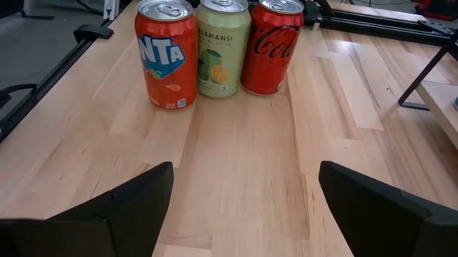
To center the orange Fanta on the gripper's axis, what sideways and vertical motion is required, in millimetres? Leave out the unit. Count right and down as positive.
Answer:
-73, -46
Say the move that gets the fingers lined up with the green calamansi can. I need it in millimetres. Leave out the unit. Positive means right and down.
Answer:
-15, -51
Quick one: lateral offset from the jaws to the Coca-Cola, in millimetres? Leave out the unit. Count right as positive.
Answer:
44
